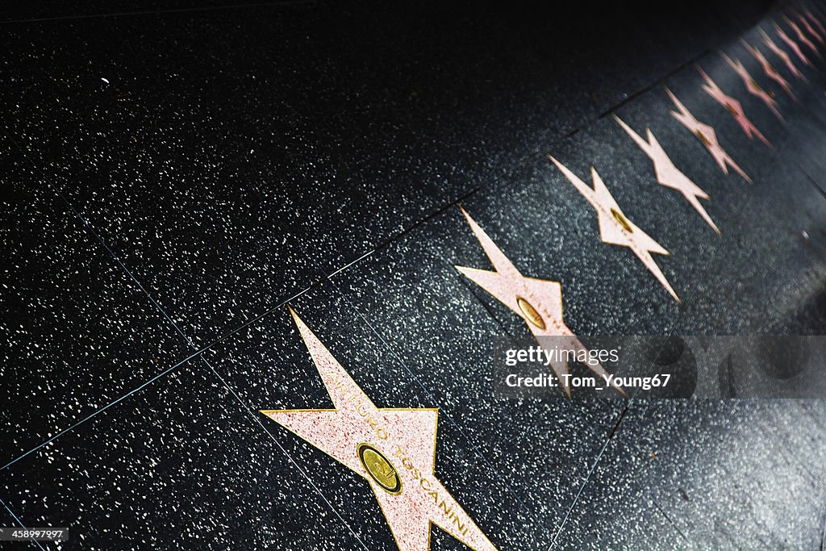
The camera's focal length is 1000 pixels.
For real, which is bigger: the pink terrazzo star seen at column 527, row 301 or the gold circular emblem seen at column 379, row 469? pink terrazzo star
